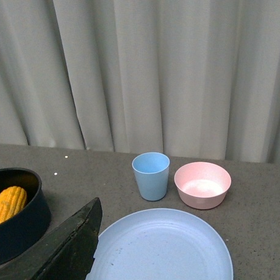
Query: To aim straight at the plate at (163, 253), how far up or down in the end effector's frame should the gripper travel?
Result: 0.278 m down.
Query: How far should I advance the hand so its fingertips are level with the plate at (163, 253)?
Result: Approximately 0.183 m.
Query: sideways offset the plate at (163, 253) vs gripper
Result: 0.030 m left.
